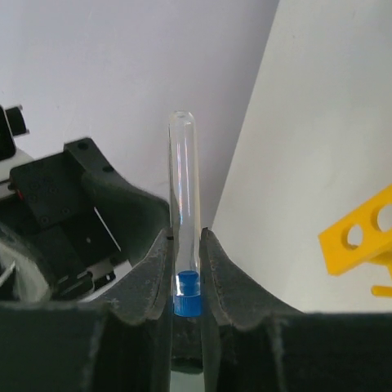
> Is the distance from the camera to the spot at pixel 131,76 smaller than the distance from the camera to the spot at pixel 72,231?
Nope.
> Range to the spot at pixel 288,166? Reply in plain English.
The image puts the spot at pixel 288,166 at a depth of 53.6 centimetres.
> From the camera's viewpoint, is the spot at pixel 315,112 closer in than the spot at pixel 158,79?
Yep.
